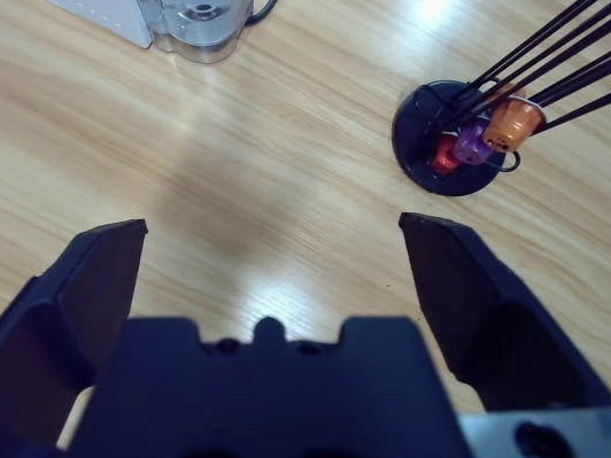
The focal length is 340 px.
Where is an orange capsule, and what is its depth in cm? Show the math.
Position in the image: (517, 118)
Endpoints: (496, 108), (526, 138)
Size in the image = √((526 − 496)² + (138 − 108)²) = 42 px
Real size ≈ 2.8 cm
Distance = focal length × real size / size in the image = 340 × 2.8 / 42 = 22.7 cm
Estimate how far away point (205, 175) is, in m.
0.304
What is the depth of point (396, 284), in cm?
31.4
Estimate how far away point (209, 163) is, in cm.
30.5
